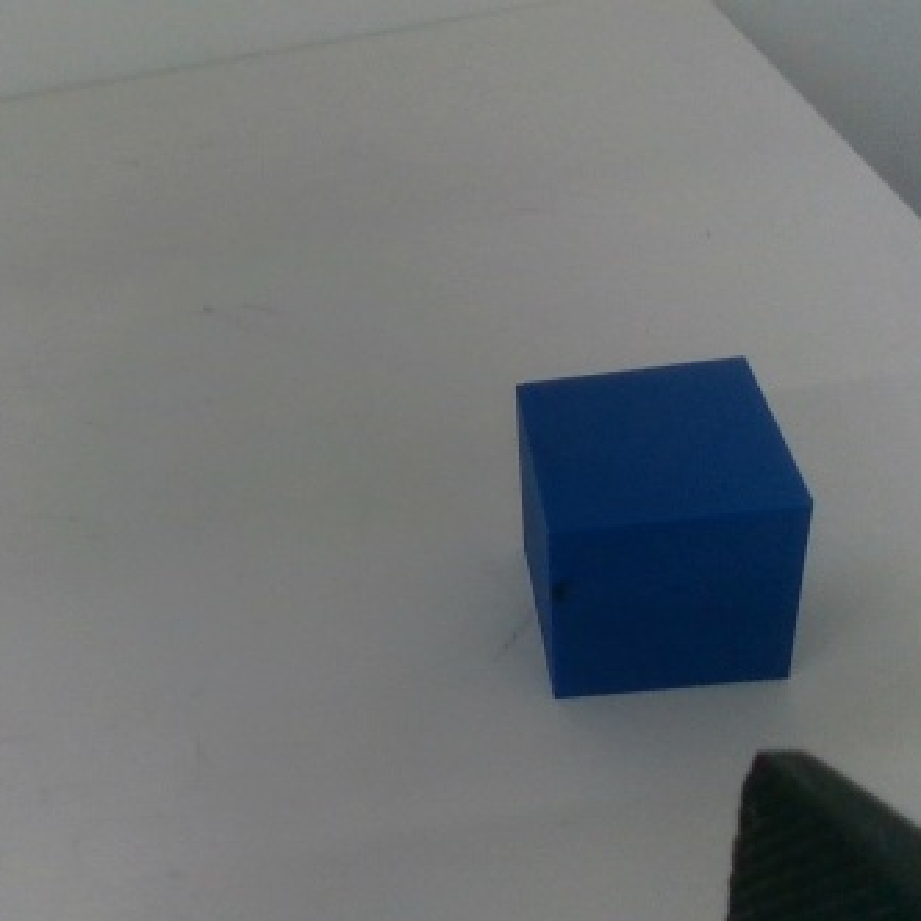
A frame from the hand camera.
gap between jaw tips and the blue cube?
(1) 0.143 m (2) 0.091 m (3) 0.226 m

(1) 0.143 m

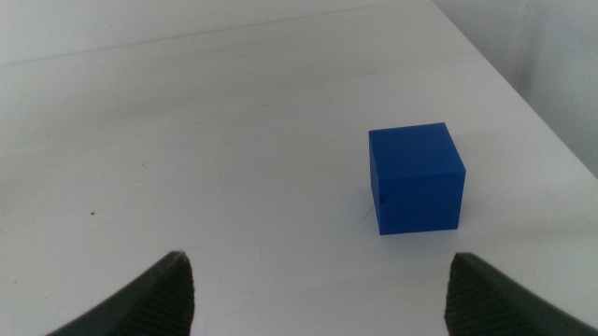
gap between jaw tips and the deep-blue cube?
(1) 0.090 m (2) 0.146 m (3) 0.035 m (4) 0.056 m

(2) 0.146 m

